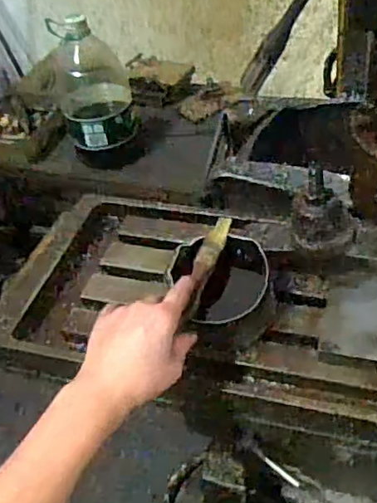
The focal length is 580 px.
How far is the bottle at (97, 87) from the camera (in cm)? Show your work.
Endpoints: (68, 16), (105, 160)
Actual size ≈ 37.3 cm
Apparent size = sqrt((105 - 68)^2 + (160 - 16)^2) = 149 px
Depth = focal length * actual size / apparent size = 580 * 37.3 / 149 = 145.2 cm
